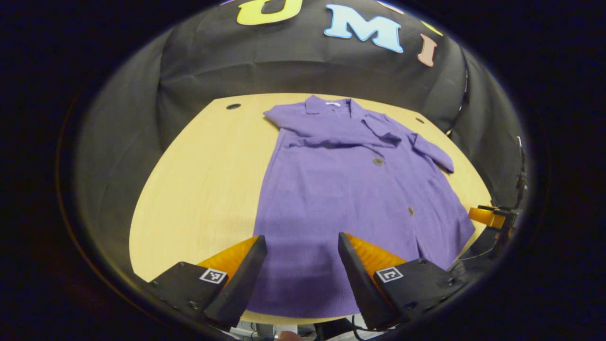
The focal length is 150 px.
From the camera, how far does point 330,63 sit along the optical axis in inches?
18.53

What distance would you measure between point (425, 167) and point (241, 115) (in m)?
0.571

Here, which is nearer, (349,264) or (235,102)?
(349,264)

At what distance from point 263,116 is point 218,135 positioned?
0.154 meters

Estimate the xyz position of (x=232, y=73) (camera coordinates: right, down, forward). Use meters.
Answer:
(-0.317, -0.516, 0.483)

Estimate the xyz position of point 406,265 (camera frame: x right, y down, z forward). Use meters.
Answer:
(0.068, 0.068, 0.063)

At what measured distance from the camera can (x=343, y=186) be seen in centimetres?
25.7

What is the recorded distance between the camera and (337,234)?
0.650 feet

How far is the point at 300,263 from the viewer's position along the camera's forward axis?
166 mm

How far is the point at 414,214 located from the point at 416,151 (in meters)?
0.229

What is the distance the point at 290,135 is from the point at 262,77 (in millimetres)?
457

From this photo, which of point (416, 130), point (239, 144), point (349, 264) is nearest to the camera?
point (349, 264)

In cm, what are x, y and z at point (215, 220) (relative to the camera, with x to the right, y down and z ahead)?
(-14.0, 8.5, 20.3)

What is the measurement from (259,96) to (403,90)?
0.707 metres

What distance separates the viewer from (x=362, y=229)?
7.98 inches

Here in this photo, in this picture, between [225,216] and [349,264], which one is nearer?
[349,264]

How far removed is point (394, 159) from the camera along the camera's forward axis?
0.311 metres

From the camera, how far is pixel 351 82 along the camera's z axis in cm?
54.5

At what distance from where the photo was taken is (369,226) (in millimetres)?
206

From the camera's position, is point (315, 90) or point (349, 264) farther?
point (315, 90)

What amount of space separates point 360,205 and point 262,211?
0.158 m

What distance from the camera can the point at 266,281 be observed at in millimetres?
144

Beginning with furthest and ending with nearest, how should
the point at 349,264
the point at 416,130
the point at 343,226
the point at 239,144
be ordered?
the point at 416,130
the point at 239,144
the point at 343,226
the point at 349,264
